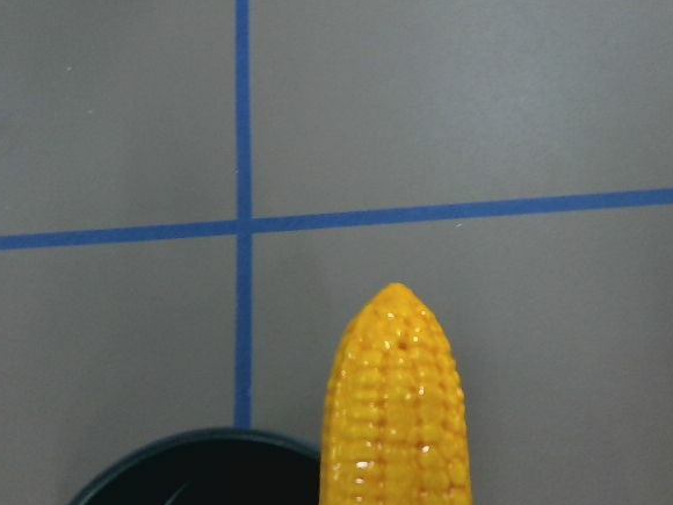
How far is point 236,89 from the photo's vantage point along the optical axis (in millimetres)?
374

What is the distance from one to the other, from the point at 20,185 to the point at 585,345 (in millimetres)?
377

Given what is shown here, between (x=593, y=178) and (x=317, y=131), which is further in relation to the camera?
(x=317, y=131)

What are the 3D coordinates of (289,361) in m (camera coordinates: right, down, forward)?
(-0.028, 0.064, 0.314)

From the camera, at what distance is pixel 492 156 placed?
0.34 metres

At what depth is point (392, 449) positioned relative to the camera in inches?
5.91

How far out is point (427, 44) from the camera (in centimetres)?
36.7

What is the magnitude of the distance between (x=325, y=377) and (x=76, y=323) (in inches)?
6.34

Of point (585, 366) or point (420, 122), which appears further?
point (420, 122)

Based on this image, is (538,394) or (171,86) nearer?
(538,394)

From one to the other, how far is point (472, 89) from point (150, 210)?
0.744 feet

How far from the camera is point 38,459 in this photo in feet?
1.03

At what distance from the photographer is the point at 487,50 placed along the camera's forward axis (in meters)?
0.36

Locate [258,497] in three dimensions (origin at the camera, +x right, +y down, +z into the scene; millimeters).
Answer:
(-42, 132, 287)

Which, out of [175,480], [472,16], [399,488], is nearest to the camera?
[399,488]

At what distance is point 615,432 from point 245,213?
249 mm

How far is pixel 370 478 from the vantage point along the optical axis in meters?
0.15

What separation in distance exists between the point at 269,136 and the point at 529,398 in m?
0.23

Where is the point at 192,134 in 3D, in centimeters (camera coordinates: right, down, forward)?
(-9.9, -8.1, 36.7)

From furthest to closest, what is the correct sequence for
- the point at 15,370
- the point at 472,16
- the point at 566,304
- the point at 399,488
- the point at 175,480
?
the point at 472,16 → the point at 15,370 → the point at 566,304 → the point at 175,480 → the point at 399,488

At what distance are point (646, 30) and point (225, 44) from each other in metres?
0.29

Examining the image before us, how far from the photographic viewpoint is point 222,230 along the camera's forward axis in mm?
344

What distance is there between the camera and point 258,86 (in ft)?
1.22
